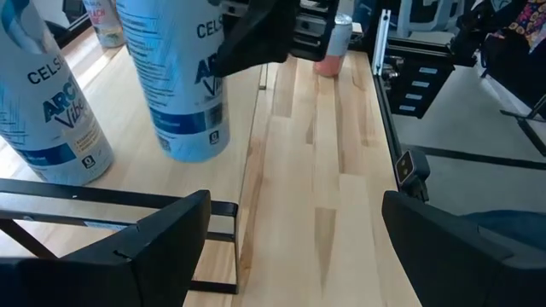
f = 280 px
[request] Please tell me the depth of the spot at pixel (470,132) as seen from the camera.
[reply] 185.7 centimeters
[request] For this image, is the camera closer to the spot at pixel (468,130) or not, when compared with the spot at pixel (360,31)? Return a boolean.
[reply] False
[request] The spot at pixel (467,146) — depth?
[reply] 176.5 centimeters
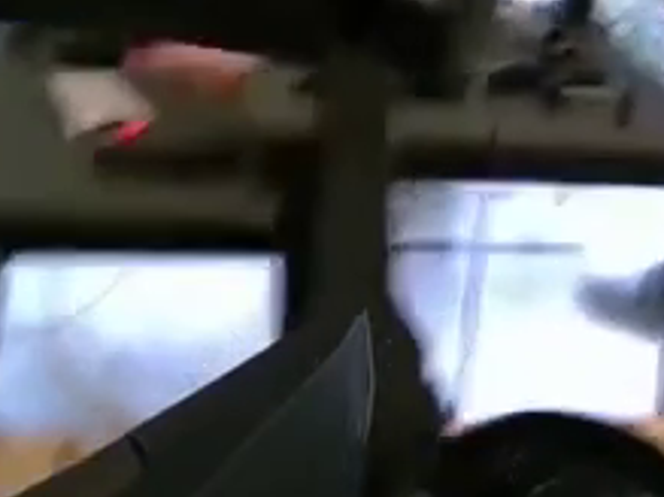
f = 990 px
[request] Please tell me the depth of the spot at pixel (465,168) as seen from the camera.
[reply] 89.1 centimeters
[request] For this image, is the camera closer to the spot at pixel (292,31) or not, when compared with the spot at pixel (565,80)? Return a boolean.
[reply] True
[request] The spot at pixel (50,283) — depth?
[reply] 251.9 centimeters
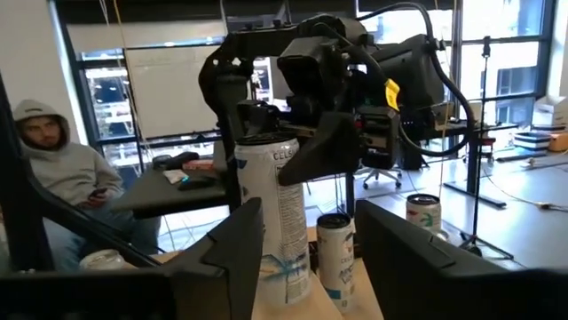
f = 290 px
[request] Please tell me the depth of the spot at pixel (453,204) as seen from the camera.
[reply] 284.7 centimeters
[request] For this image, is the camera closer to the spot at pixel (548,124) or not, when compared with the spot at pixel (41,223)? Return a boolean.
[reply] False
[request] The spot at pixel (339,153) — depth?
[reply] 26.4 centimeters
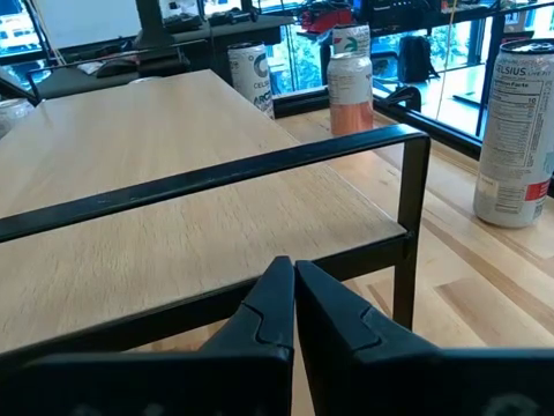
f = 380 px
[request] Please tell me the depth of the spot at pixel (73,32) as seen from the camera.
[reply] 293.4 centimeters
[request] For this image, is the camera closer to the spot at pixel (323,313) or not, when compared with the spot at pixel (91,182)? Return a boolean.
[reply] True
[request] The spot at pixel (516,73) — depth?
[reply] 29.3 centimeters
